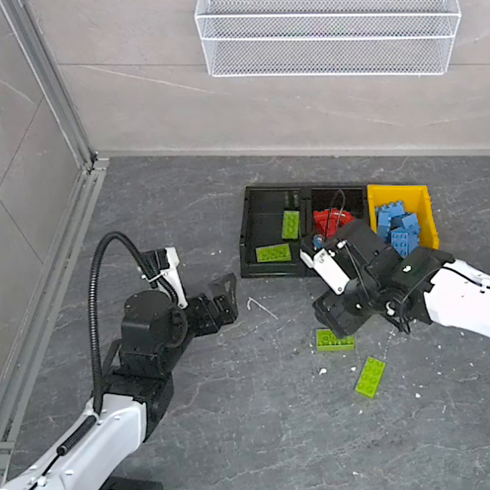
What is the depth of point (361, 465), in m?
0.813
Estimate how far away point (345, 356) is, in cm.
92.3
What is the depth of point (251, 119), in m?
1.189
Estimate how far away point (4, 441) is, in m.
0.856
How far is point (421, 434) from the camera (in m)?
0.845
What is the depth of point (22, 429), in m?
0.853
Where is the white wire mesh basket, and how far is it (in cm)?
(260, 36), 102.5 cm
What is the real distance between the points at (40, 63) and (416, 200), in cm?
78.5
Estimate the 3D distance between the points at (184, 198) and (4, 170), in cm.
33.9
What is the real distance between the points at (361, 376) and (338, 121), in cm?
56.6
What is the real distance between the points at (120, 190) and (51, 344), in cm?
35.9
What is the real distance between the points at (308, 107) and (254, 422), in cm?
64.7
